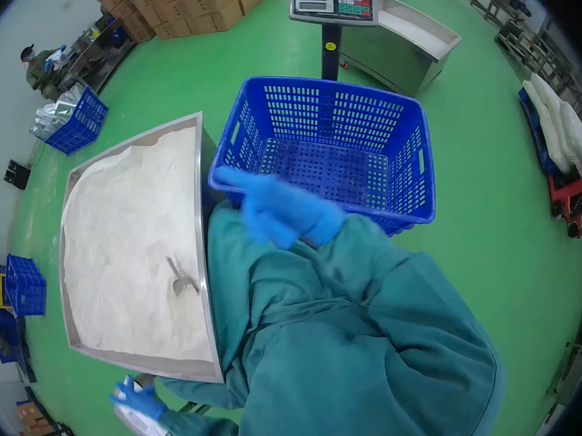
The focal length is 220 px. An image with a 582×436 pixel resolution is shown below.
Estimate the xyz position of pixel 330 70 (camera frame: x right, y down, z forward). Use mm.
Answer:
(143, -506, 640)

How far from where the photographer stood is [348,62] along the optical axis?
1.314 meters

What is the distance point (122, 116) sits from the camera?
5.062 feet

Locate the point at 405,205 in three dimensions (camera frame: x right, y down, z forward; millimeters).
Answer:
(390, -46, 694)

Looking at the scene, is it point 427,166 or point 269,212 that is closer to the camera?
point 269,212

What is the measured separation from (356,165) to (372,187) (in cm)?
12.1

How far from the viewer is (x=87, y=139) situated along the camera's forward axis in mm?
1416

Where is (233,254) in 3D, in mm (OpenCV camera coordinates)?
(-133, 84, 500)

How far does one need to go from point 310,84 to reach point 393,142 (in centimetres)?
41.7

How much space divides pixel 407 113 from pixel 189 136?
78.3 cm

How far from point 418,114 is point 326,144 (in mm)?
464

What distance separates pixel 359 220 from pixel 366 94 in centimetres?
53.9

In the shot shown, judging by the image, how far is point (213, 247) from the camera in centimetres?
52.6

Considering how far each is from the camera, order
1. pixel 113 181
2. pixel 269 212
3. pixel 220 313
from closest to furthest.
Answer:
pixel 269 212
pixel 220 313
pixel 113 181

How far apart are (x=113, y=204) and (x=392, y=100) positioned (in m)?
1.108

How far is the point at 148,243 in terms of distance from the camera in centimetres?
73.3

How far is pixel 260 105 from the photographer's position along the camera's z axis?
0.750m

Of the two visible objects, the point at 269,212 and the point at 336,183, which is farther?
the point at 336,183

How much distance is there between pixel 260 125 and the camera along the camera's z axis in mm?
843

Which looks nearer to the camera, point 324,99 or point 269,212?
point 269,212

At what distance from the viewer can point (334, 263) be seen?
324 mm

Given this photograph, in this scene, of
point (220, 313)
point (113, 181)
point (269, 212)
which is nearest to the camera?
point (269, 212)

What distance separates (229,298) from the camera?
1.637 feet
